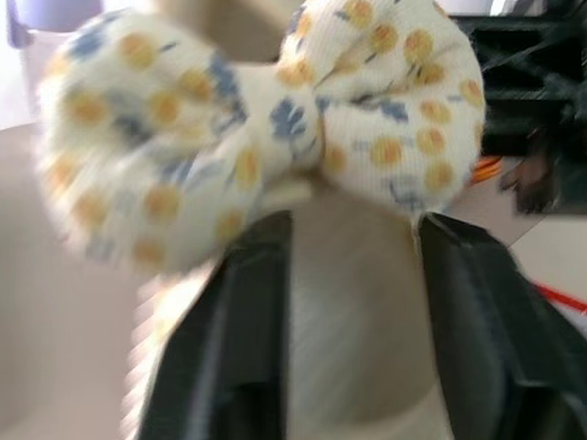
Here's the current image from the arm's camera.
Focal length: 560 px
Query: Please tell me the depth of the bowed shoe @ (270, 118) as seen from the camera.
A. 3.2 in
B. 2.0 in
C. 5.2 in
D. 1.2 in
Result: A
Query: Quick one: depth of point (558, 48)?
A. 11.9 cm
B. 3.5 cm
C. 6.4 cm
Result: A
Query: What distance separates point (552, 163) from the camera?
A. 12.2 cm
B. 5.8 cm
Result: A
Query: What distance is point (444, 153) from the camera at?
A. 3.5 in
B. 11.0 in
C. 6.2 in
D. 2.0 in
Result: A
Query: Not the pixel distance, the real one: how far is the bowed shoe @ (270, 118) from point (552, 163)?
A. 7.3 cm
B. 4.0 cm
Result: A
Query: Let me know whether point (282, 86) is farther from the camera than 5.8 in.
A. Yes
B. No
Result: B
